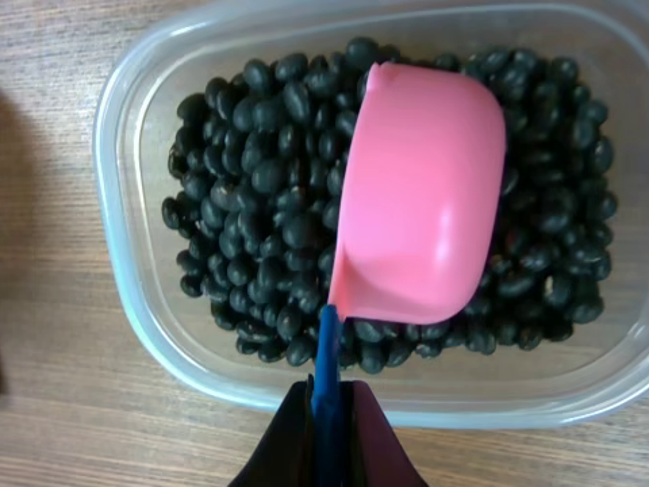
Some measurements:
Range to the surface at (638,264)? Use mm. 167mm
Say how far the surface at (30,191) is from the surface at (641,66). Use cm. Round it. 28cm
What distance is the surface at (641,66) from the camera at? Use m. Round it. 0.15m
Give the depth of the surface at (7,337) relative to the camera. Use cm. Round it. 26cm
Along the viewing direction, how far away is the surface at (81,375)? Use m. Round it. 0.25m
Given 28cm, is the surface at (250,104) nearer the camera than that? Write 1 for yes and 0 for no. 1
